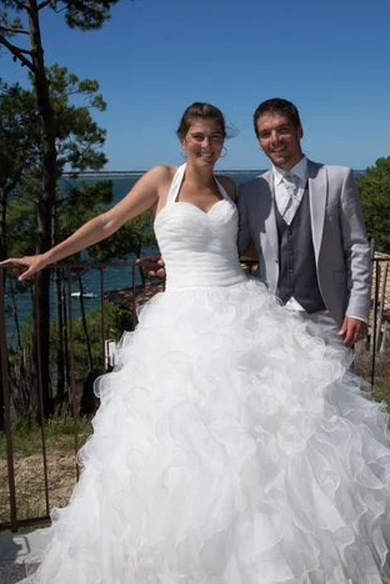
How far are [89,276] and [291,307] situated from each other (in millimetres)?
56428

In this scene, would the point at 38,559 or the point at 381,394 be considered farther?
the point at 381,394

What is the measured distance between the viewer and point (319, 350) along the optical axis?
241 centimetres

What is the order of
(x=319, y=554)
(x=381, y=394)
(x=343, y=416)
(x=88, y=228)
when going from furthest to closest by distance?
(x=381, y=394)
(x=88, y=228)
(x=343, y=416)
(x=319, y=554)

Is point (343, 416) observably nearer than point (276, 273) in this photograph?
Yes

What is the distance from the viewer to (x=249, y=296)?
2513mm

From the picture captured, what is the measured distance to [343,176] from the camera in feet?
8.50

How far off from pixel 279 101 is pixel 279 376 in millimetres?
1173

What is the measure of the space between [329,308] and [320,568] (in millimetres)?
1153

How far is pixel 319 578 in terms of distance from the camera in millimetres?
1879

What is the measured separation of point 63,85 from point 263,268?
13052mm

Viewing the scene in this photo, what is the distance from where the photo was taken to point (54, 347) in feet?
67.3

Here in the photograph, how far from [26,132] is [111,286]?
36611 mm

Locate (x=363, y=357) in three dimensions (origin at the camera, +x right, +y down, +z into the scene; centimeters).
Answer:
(339, 132, 1195)

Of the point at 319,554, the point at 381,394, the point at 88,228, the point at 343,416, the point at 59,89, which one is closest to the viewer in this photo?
the point at 319,554

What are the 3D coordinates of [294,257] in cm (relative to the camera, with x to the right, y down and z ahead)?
(44, -15, 265)

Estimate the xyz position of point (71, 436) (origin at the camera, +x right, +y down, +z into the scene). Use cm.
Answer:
(-121, 142, 584)

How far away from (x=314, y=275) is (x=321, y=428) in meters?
0.80

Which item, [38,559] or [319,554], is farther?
[38,559]

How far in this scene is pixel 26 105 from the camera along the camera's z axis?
13.3m

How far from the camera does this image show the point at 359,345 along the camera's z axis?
48.4 ft

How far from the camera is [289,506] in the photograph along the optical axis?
6.17 feet

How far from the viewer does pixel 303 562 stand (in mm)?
1836
